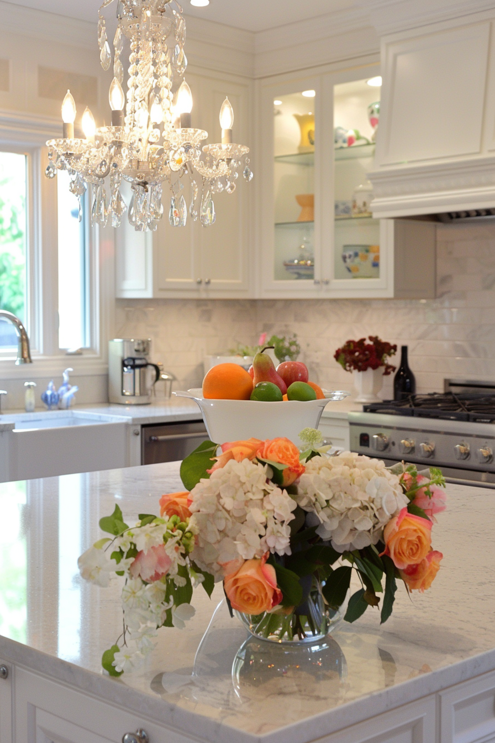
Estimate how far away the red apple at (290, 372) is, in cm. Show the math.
Edges: (277, 372), (308, 372)
Actual size ~ 6.0 cm
Size in pixels = 308 - 277 = 31 px
Focal length ~ 850 px
Depth = focal length * actual size / size in pixels = 850 * 6.0 / 31 = 164.5 cm
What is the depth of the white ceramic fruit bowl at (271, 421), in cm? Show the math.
Edges: (174, 392), (347, 395)
Actual size ~ 31.3 cm
Size in pixels = sqrt((347 - 174)**2 + (395 - 392)**2) = 173 px
Depth = focal length * actual size / size in pixels = 850 * 31.3 / 173 = 153.8 cm
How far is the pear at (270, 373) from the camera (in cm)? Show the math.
Edges: (267, 346), (283, 394)
Actual size ~ 9.5 cm
Size in pixels = sqrt((283 - 267)**2 + (394 - 346)**2) = 51 px
Depth = focal length * actual size / size in pixels = 850 * 9.5 / 51 = 158.3 cm
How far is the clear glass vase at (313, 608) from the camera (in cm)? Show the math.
Edges: (252, 634), (347, 599)
Actual size ~ 12.9 cm
Size in pixels = sqrt((347 - 252)**2 + (634 - 599)**2) = 101 px
Depth = focal length * actual size / size in pixels = 850 * 12.9 / 101 = 108.6 cm
